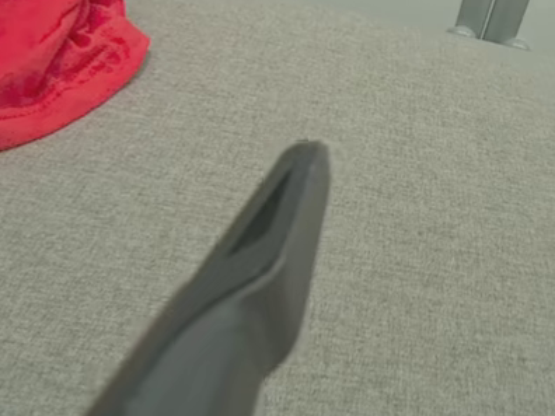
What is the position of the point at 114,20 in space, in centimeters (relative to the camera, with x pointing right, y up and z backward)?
(-7.5, 8.9, -33.9)

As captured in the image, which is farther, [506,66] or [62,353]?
[506,66]

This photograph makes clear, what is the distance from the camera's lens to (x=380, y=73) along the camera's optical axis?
36.2 cm

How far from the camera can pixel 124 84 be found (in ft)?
1.066

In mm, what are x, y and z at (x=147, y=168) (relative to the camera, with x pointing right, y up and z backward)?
(-48, 16, -283)

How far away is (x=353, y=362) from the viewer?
22.4 centimetres

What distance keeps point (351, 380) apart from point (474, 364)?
4.2 centimetres

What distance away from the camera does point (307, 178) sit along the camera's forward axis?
9.8cm

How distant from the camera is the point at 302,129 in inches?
12.26

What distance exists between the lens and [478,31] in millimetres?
736

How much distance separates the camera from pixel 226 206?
0.270 m

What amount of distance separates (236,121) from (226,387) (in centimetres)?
24.3

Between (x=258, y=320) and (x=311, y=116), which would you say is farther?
(x=311, y=116)

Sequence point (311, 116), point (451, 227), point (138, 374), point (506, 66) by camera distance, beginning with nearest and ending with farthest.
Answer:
point (138, 374) → point (451, 227) → point (311, 116) → point (506, 66)

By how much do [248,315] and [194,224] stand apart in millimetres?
183

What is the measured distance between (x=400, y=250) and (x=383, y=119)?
8.7cm

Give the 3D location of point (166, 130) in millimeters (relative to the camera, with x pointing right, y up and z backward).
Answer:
(-45, 33, -301)

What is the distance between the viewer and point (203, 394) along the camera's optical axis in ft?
0.241

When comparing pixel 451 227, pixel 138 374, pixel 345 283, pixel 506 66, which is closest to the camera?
pixel 138 374

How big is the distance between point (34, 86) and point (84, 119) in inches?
0.89

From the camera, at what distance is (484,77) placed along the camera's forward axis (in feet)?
1.236

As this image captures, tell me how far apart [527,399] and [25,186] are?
0.625ft
